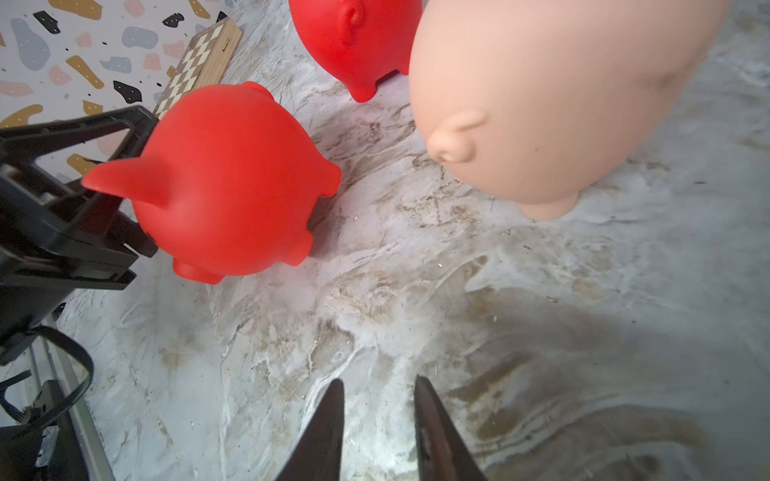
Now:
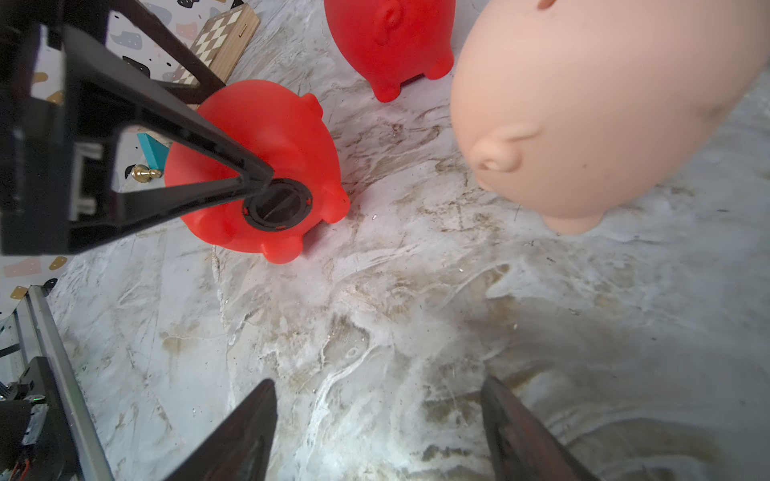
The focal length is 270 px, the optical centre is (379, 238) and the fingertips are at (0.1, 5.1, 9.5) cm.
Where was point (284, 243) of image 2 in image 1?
[264, 251]
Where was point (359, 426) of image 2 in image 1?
[347, 430]
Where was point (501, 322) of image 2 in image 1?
[481, 315]
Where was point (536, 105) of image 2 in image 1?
[479, 91]
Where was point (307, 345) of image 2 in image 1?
[295, 351]
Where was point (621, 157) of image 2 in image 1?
[571, 137]
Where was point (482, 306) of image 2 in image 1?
[462, 300]
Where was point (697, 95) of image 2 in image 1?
[640, 65]
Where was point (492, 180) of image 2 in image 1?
[456, 171]
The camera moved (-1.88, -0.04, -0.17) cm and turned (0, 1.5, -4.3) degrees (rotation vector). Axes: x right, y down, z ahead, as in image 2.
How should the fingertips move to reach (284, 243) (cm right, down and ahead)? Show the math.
Match in image 1: (264, 251)
Lens distortion: small
Without the rotation = (264, 251) rotated by (0, -1.5, 4.3) degrees = (255, 242)
Shift in x = 255 - 284 = -29 px
Pixels from centre = 255 - 379 = -124 px
Depth = (focal length × move right - pixels from centre × move ahead) / shift = (270 × (-1.88) - (-124) × (-0.17)) / (-29) = (-507.6 - 21.08) / (-29) = -528.68 / (-29) = 18.2 cm
Right of the camera = (x - centre x) × depth / focal length = (284 - 379) × 18.2 / 270 = -6.4 cm
Down from the camera = (y - centre y) × depth / focal length = (243 - 238) × 18.2 / 270 = 0.3 cm
From the fingertips = (right, down, depth) - fingertips = (-6.4, 0.3, 18.2) - (0.1, 5.1, 9.5) = (-6.5, -4.8, 8.7) cm
Would the fingertips close on that exact spot? no
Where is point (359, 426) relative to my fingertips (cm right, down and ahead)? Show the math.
Match in image 1: (347, 430)
Lens distortion: small
Without the rotation = (347, 430) rotated by (0, -1.5, 4.3) degrees = (325, 428)
Shift in x = 325 - 359 = -34 px
Pixels from centre = 325 - 379 = -54 px
Depth = (focal length × move right - pixels from centre × move ahead) / shift = (270 × (-1.88) - (-54) × (-0.17)) / (-34) = (-507.6 - 9.18) / (-34) = -516.78 / (-34) = 15.2 cm
Right of the camera ≈ -1.1 cm
Down from the camera ≈ 9.9 cm
From the fingertips = (right, down, depth) - fingertips = (-1.1, 9.9, 15.2) - (0.1, 5.1, 9.5) = (-1.2, 4.8, 5.7) cm
Would the fingertips close on that exact spot? no
